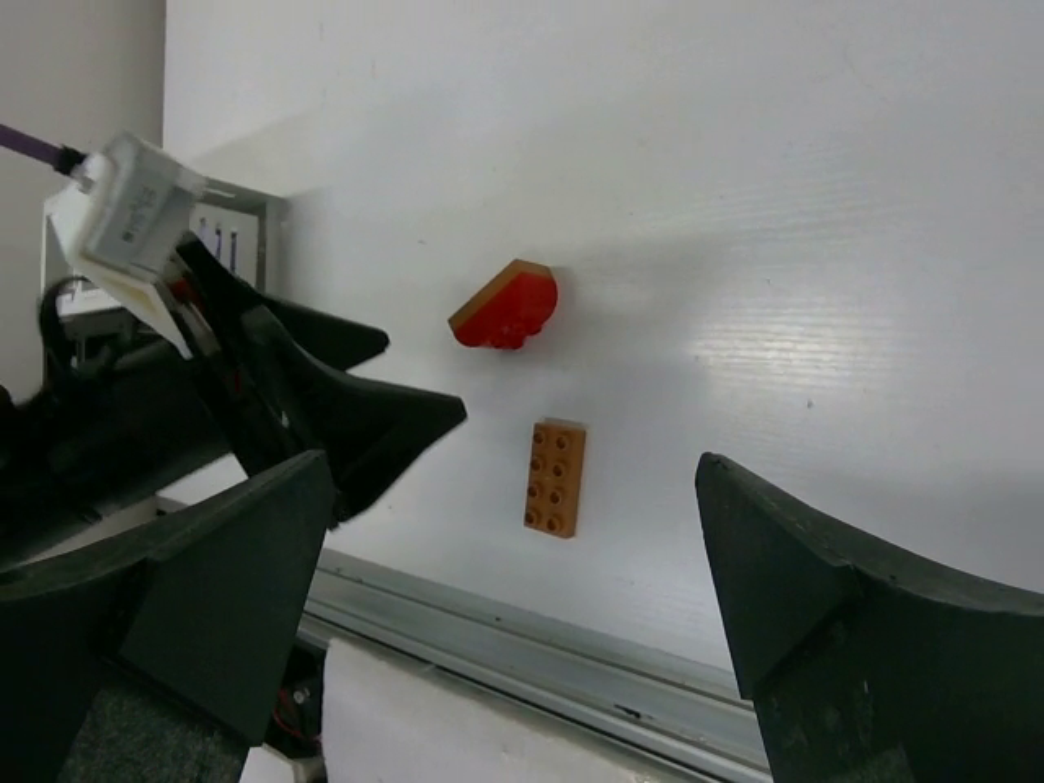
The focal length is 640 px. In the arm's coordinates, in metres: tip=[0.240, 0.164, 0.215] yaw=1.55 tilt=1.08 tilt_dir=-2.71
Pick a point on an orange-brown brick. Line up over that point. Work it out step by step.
Orange-brown brick: pixel (557, 460)
Where the gripper would land: (787, 443)
Error right in the image ~ -0.126 m
Error up in the image ~ -0.015 m
Image right, in the arm's axes = (cos(yaw), sin(yaw)) = (cos(1.55), sin(1.55)) = (0.021, 1.000)
Image up, in the arm's axes = (-sin(yaw), cos(yaw)) = (-1.000, 0.021)
Move = error right * image right + error up * image up = -0.126 * (0.021, 1.000) + (-0.015) * (-1.000, 0.021) = (0.012, -0.126) m
New position = tip + move = (0.240, 0.164) + (0.012, -0.126) = (0.252, 0.038) m
Length of the move = sqrt(0.012**2 + (-0.126)**2) = 0.127 m
Already lined up (within 0.02 m)? 0.127 >= 0.02, so no
